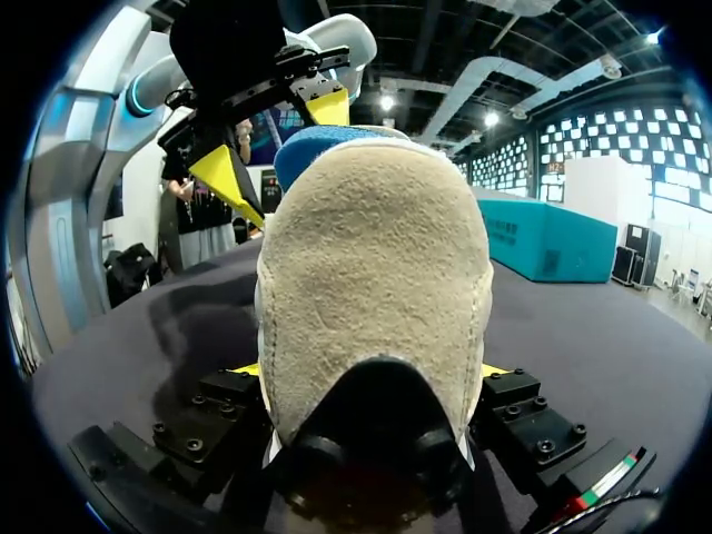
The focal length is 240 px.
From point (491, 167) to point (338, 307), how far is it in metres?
7.79

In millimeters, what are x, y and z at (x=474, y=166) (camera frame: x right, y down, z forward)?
(3339, -3480, 6506)

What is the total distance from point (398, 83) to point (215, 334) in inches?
224.94

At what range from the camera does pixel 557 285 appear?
0.33 meters

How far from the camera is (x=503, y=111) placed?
163.62 inches

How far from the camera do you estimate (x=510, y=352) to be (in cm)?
16.5

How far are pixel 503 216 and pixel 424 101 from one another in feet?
19.86

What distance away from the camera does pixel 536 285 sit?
0.33m

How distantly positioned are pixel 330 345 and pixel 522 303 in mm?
297

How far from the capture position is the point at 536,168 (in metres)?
4.72

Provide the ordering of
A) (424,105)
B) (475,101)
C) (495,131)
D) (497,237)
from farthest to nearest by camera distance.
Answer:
(495,131) → (424,105) → (475,101) → (497,237)

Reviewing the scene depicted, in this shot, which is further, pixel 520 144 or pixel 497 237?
pixel 520 144

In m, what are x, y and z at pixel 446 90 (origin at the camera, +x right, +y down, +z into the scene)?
(1.634, -3.976, 3.747)

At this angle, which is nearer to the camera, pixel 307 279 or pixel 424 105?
pixel 307 279

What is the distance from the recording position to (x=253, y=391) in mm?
69

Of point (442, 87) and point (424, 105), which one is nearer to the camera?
point (442, 87)

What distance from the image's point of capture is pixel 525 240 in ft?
1.21

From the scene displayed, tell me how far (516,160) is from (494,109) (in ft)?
5.79

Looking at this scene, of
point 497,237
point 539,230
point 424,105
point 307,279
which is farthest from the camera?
point 424,105

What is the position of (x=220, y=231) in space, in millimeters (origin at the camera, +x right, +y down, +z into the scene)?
(-914, -253, 1196)

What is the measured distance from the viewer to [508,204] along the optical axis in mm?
419

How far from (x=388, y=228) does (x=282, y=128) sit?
2.00 m

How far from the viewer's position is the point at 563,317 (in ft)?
0.71
